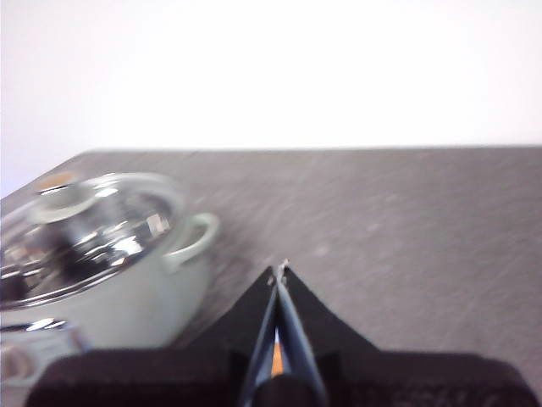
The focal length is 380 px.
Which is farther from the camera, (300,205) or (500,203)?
(300,205)

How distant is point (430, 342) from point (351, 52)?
52.8cm

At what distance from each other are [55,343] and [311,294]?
0.31 m

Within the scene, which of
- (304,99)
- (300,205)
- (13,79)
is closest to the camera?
(300,205)

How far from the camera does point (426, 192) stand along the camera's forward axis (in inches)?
24.08

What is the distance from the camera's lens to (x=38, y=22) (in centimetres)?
88.1

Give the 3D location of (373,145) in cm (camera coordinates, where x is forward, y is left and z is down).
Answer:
(78.5, -19.7, -11.7)

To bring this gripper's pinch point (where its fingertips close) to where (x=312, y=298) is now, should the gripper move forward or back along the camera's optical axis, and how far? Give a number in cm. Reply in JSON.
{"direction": "back", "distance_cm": 3.0}

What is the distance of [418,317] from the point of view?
1.340 ft

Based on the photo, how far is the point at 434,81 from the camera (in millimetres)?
688

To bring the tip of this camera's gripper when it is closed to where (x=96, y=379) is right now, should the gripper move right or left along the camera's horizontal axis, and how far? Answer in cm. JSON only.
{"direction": "left", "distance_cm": 2.4}

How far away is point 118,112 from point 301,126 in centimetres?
47.0

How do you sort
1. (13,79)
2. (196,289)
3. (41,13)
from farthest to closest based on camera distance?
(13,79), (41,13), (196,289)

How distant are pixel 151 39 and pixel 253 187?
404 millimetres

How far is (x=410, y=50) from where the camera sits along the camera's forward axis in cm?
67.4

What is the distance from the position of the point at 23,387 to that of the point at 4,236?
6.63 inches

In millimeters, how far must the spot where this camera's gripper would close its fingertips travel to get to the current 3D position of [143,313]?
278

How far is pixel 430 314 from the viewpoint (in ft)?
1.35

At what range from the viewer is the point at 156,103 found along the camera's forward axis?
90.5 centimetres

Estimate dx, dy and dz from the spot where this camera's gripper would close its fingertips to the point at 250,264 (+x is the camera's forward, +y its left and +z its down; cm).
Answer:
(39.9, 3.8, 6.1)

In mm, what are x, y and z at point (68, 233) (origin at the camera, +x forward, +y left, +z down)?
(464, 253, 38)

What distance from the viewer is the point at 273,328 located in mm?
116

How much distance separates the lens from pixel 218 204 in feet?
2.26

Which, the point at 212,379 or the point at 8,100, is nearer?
the point at 212,379

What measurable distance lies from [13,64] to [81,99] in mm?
200

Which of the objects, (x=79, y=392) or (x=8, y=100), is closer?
(x=79, y=392)

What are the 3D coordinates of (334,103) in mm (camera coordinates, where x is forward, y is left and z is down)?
(769, -113, -199)
